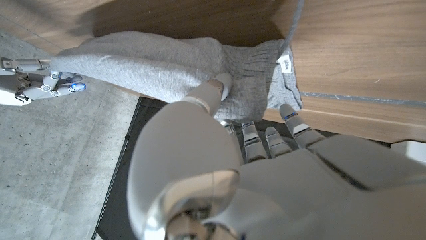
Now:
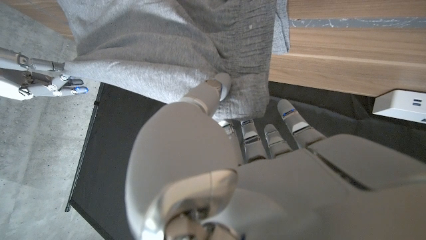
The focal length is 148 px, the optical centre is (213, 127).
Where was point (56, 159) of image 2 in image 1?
[89, 187]
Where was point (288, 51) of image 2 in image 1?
[302, 108]
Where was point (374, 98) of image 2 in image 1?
[389, 144]
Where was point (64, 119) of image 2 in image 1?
[100, 151]
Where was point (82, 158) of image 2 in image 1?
[111, 186]
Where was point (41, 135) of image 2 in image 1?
[80, 165]
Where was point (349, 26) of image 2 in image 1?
[353, 99]
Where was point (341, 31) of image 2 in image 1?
[347, 101]
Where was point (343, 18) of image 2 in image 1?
[347, 95]
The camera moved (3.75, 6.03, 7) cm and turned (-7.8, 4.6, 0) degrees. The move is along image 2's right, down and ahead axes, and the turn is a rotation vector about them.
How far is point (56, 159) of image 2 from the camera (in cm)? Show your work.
Same point in image 1: (89, 187)
Lens distortion: small, but non-square pixels can throw off triangulation
Depth ≈ 88.4 cm
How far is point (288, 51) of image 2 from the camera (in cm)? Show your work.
Same point in image 1: (302, 108)
Lens distortion: small, but non-square pixels can throw off triangulation
Depth ≈ 35.0 cm
